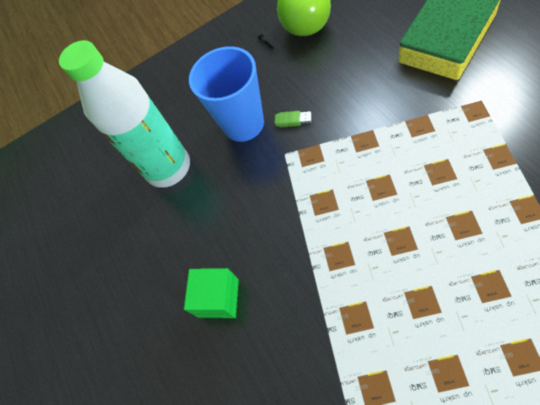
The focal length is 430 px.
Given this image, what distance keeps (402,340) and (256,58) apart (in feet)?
1.188

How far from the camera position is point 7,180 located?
524 millimetres

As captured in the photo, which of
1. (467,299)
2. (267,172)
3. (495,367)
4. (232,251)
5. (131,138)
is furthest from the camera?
(267,172)

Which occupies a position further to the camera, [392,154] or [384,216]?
[392,154]

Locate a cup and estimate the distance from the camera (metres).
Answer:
[224,81], 0.460 metres

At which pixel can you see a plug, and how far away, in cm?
(292, 118), 46.9 cm

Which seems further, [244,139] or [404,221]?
[244,139]

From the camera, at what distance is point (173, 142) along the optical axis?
43.9cm

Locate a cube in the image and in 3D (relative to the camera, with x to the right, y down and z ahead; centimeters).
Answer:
[212, 293], at (-5.0, 7.8, 37.1)

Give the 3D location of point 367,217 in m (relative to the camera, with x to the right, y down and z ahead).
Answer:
(0.093, 0.014, 0.410)

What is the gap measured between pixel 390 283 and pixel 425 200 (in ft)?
0.289

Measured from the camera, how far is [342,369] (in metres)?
0.357

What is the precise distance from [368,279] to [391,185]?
9.8cm

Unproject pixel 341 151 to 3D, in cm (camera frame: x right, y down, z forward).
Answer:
(7.4, -5.3, 44.8)

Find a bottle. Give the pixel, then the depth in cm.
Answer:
[126,116], 36.9 cm

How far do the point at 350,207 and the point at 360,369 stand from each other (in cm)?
14.8

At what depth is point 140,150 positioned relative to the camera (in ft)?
1.341

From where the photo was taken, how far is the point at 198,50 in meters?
0.556

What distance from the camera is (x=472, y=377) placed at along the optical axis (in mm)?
336

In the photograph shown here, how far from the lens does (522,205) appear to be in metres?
0.386

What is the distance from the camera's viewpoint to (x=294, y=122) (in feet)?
1.533
